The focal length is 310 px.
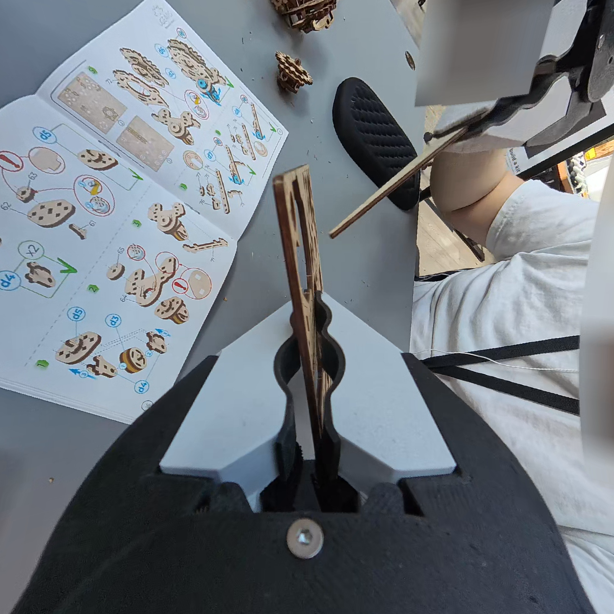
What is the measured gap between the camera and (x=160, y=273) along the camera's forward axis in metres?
0.205

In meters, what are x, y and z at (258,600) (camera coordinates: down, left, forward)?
(0.042, 0.007, 0.042)

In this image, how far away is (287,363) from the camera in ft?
0.329

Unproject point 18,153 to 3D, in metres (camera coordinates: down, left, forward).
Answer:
(-0.079, 0.150, 0.169)

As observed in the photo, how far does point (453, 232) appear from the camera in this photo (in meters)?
2.559

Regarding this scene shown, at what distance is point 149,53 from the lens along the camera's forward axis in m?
0.246

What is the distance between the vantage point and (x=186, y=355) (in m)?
0.208

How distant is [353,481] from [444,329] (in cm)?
41.2

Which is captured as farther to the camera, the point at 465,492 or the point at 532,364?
the point at 532,364

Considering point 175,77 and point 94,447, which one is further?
point 175,77

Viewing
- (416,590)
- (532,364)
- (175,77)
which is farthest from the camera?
(532,364)

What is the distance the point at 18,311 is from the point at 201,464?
15.9 centimetres

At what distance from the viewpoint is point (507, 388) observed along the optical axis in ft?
1.147

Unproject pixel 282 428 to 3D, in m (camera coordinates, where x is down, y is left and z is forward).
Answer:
(0.029, 0.006, 0.071)

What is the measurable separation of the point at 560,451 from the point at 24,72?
521 mm

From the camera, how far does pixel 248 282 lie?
26.0 cm

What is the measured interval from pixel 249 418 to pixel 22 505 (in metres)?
0.157

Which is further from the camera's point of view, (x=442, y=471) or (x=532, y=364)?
(x=532, y=364)

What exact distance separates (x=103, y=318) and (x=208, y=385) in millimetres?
134

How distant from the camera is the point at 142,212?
20.5 cm

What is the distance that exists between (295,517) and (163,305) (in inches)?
7.13

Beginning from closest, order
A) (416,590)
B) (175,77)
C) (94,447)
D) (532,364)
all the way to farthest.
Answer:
(416,590)
(94,447)
(175,77)
(532,364)

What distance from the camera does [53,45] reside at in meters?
0.205
